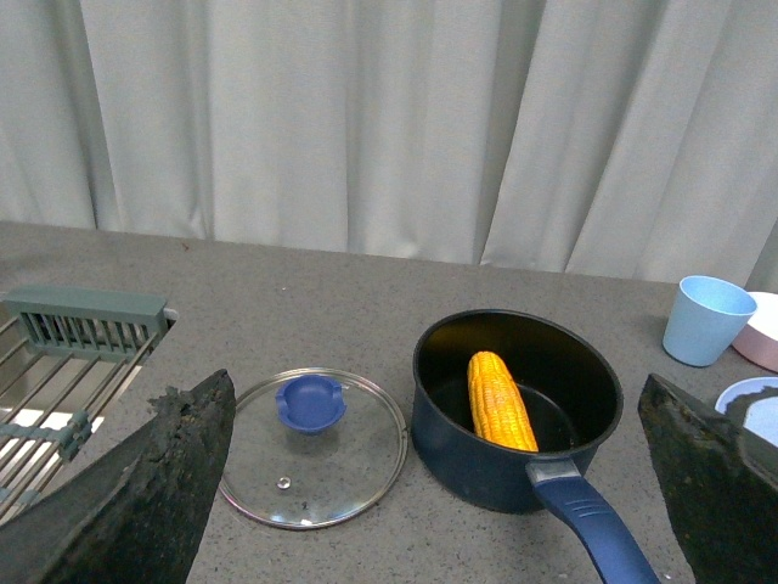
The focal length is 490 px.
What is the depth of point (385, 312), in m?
0.606
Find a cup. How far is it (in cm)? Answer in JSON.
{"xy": [711, 310], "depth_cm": 50.9}
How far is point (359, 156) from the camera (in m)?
0.655
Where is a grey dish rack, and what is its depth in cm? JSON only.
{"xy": [74, 343], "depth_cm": 62.5}
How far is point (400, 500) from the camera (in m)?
0.388
